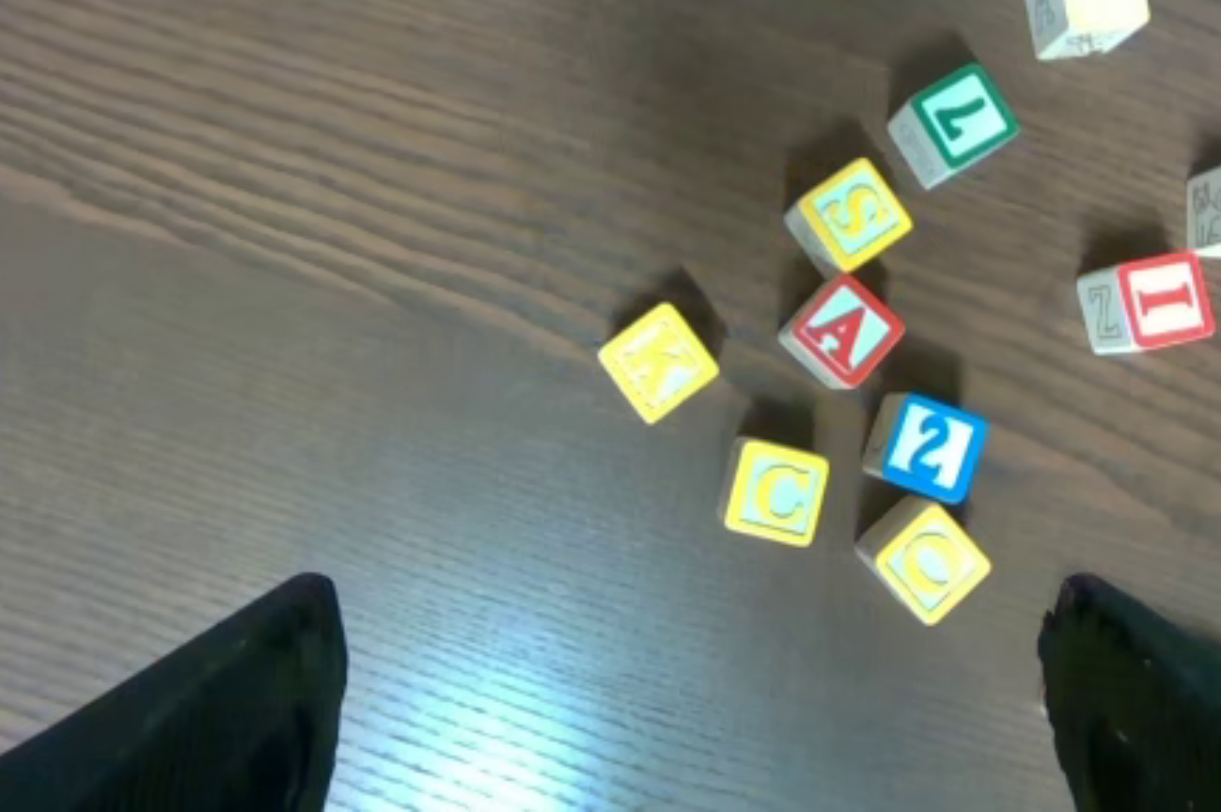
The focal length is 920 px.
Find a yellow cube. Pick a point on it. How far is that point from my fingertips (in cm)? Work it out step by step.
Where the fingertips would meet: pixel (676, 629), depth ~ 9.5 cm
Yellow cube: pixel (658, 362), depth ~ 30.5 cm
Forward = object depth - fingertip depth = 30.5 - 9.5 = 21.0 cm
Right of the fingertips ~ -0.8 cm
Down from the fingertips ~ -1.5 cm
Straight-line distance = sqrt(forward**2 + right**2 + down**2) = sqrt(21.0**2 + (-0.8)**2 + (-1.5)**2) = 21.1 cm
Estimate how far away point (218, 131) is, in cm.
33.5
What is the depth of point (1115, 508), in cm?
33.9
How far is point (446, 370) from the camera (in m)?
0.331
